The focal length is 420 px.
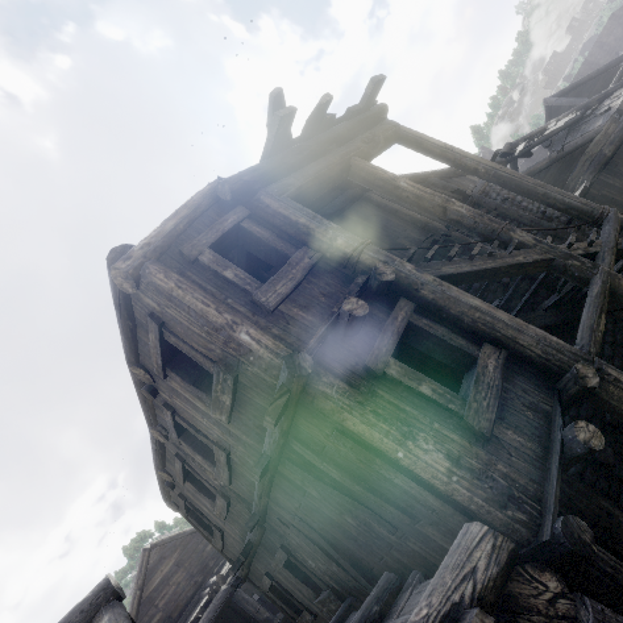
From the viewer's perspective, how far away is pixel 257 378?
5118 mm

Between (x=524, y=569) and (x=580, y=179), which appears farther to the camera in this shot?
(x=580, y=179)

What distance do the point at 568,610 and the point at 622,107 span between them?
54.3 feet

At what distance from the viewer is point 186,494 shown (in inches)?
417

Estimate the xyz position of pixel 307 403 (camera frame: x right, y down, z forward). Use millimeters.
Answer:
(-32, 988, 4681)

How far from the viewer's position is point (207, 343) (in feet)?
17.2

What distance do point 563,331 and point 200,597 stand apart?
685 inches

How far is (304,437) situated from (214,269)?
2406mm

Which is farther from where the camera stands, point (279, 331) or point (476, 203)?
point (476, 203)

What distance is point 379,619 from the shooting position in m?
4.75

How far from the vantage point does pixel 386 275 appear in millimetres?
5605

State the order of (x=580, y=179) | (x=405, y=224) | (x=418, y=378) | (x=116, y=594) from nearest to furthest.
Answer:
(x=418, y=378) < (x=116, y=594) < (x=405, y=224) < (x=580, y=179)

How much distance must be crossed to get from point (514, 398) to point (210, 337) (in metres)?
3.66

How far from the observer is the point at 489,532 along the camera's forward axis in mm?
3334

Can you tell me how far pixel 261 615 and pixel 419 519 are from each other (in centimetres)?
1478

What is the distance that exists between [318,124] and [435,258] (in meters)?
4.22

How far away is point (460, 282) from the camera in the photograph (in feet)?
20.7

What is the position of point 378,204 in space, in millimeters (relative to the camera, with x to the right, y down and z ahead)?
(1773, -2826, 10811)

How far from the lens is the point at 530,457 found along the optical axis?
14.2 feet

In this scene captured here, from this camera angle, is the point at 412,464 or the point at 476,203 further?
the point at 476,203

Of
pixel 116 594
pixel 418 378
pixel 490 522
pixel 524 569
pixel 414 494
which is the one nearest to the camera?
pixel 524 569

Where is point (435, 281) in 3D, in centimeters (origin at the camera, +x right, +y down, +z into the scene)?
(173, -43, 572)

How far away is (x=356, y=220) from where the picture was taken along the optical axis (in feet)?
33.5
